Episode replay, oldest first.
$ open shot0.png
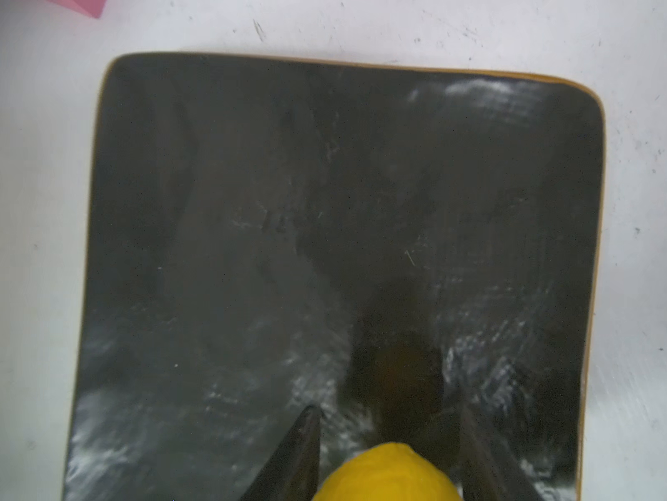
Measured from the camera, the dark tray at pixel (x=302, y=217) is 11 cm away.
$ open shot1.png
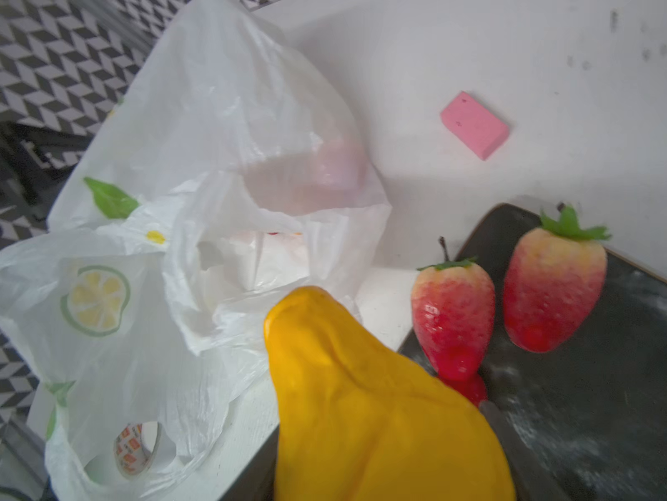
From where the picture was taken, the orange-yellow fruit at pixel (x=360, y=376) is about 7 cm away.
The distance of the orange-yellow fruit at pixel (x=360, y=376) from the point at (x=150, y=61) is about 29 cm.
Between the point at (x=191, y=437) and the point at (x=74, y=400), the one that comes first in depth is the point at (x=74, y=400).
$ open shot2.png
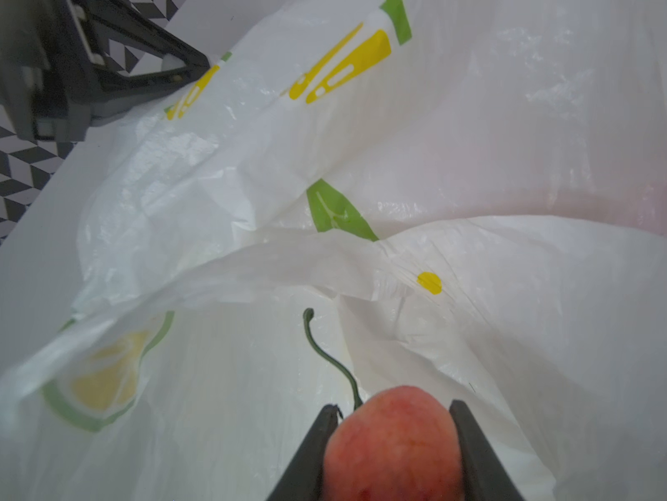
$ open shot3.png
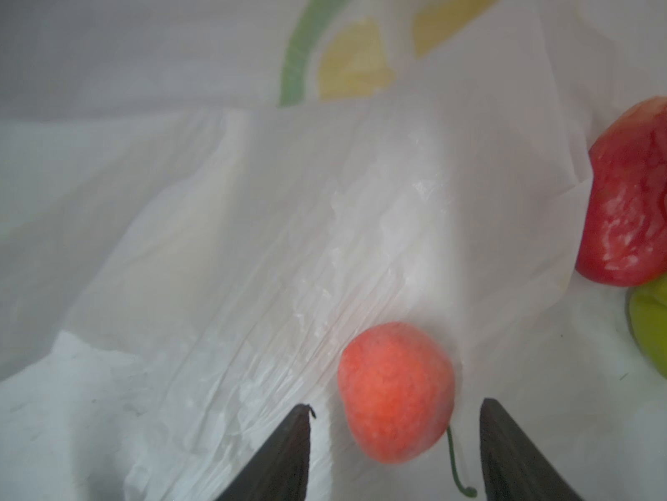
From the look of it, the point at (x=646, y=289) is 11 cm from the camera.
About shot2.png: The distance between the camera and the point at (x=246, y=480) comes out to 20 cm.
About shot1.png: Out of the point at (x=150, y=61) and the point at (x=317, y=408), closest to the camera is the point at (x=317, y=408).
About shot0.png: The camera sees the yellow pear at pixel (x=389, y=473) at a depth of 8 cm.
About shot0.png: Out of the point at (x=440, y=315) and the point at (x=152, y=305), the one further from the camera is the point at (x=152, y=305).
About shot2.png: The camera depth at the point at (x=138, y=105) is 17 cm.
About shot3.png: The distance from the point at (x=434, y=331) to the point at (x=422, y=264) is 3 cm.
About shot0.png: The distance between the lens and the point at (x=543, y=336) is 10 cm.
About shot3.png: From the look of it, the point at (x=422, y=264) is 13 cm from the camera.
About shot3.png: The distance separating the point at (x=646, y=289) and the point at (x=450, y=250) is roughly 10 cm.
